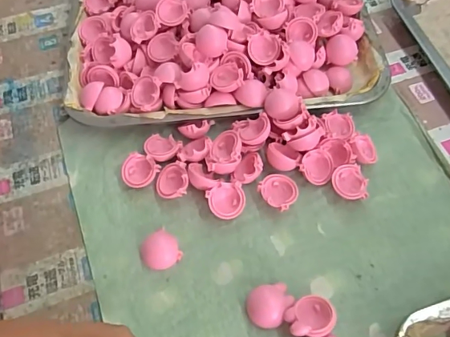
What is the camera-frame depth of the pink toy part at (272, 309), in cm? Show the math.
Edge pixels: (245, 302), (293, 302)
Physical size across the view ≈ 3.4 cm
Apparent size = 293 − 245 = 48 px
Focal length ≈ 450 px
Distance from the camera = focal length × physical size ÷ apparent size = 450 × 3.4 ÷ 48 = 31.9 cm
